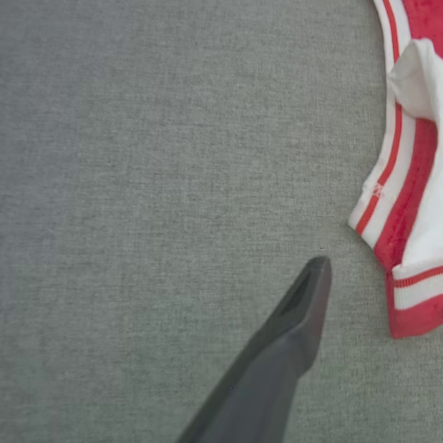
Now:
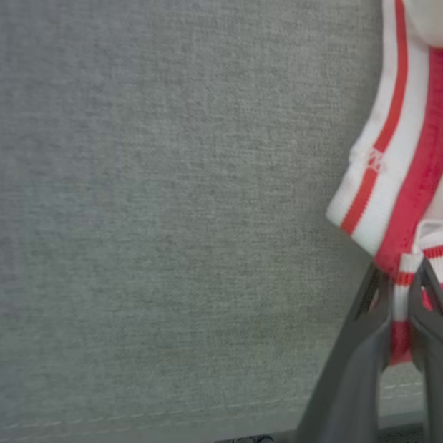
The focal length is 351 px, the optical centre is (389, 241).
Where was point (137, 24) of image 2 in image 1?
[220, 256]
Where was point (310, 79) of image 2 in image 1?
[352, 284]
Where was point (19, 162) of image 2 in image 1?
[124, 373]
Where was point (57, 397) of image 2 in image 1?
out of view
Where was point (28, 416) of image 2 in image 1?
out of view
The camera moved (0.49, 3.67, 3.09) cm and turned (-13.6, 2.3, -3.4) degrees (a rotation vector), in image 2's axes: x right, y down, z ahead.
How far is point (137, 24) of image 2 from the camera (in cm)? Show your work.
In image 1: (220, 256)
Lens distortion: too large to triangulate
Depth ≈ 10.6 cm
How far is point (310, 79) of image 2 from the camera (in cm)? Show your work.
In image 1: (352, 284)
Lens distortion: small
Without the rotation = (352, 284) rotated by (13.6, -2.3, 3.4) degrees = (338, 198)
Parallax in y = 198 − 79 = 119 px
Pixels from centre = 198 − 241 = -43 px
Depth = (focal length × move down − pixels from centre × move ahead) ÷ parallax = (351 × 3.67 − (-43) × 3.09) ÷ 119 = (1288.17 − (-132.87)) ÷ 119 = 1421.04 ÷ 119 = 11.9 cm
